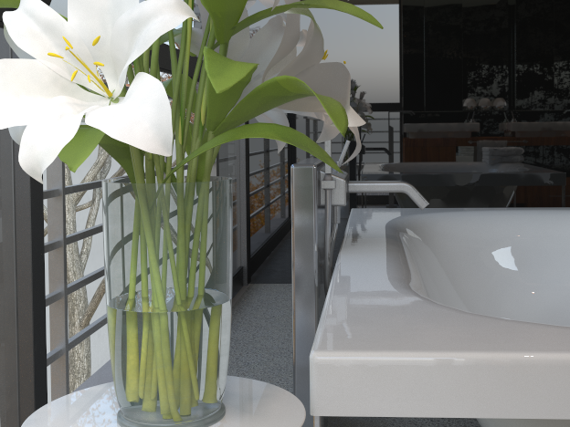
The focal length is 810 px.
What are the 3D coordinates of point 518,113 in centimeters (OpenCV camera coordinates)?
(118, -50, 403)

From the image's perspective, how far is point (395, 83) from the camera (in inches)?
161

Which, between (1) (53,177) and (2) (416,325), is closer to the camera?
(2) (416,325)

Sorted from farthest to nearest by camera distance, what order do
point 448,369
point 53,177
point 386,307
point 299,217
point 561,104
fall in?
point 561,104
point 53,177
point 299,217
point 386,307
point 448,369

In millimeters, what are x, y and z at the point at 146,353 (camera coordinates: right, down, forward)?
(-141, 143, 850)

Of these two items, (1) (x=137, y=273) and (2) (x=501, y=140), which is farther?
(2) (x=501, y=140)

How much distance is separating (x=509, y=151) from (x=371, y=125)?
0.71m

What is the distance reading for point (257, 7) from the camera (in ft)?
13.5

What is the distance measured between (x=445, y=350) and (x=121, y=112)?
1.87 feet

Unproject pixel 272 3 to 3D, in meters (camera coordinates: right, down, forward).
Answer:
(-0.02, -0.26, 1.00)

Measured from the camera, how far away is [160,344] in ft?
2.77

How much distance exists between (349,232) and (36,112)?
1.64 m

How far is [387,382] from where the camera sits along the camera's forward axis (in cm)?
106

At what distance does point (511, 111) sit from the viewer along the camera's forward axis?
4028 mm

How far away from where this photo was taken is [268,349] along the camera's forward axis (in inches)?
117

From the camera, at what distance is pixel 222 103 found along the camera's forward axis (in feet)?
2.80

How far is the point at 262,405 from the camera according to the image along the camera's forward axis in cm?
94

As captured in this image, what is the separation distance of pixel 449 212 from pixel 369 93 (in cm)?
144

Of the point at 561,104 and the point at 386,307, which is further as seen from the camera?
the point at 561,104

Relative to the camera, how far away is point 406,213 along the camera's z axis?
277 centimetres

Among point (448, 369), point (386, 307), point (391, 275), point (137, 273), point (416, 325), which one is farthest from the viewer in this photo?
point (391, 275)

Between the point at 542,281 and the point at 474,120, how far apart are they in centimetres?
151

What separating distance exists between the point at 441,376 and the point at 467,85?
3.19 m
